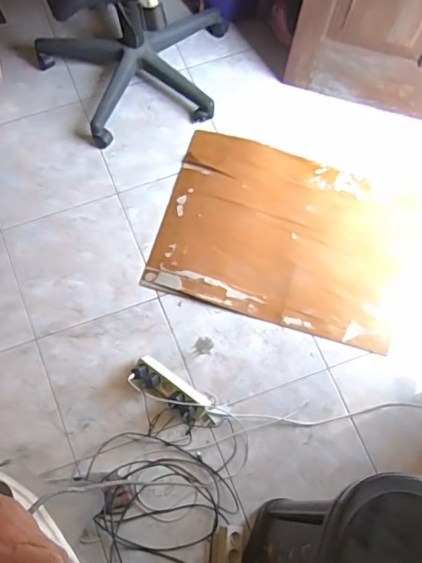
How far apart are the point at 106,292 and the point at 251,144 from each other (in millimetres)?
744

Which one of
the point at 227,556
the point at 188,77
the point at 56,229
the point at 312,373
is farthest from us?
the point at 188,77

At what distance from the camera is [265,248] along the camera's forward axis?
1669 millimetres

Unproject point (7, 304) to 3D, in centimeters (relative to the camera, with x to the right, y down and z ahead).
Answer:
(-64.7, 8.0, 151.9)

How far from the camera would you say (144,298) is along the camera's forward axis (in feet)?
5.120

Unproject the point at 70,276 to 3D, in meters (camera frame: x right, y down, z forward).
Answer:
(-0.458, -0.004, 1.581)

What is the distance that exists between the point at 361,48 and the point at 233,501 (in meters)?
1.475

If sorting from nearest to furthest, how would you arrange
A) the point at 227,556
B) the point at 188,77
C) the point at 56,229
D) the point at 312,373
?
the point at 227,556
the point at 312,373
the point at 56,229
the point at 188,77

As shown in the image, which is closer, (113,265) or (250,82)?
(113,265)

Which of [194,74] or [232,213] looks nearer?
[232,213]

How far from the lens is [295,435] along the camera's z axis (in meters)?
1.397

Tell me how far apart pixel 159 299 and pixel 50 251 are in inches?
15.46

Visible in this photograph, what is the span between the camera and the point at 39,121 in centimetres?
184.8

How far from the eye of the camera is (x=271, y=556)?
978 millimetres

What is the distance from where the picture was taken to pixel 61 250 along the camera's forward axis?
63.73 inches

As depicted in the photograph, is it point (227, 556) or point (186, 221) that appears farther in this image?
point (186, 221)

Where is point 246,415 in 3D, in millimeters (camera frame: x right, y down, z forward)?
(103, 401, 1399)

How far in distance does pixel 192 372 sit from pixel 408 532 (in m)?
0.954

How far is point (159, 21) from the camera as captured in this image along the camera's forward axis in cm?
157.4

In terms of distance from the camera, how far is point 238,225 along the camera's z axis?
170.9 cm

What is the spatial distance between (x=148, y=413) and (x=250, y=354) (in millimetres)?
362

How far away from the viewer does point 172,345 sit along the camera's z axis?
1.485 m

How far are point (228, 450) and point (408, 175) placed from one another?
130.1 cm
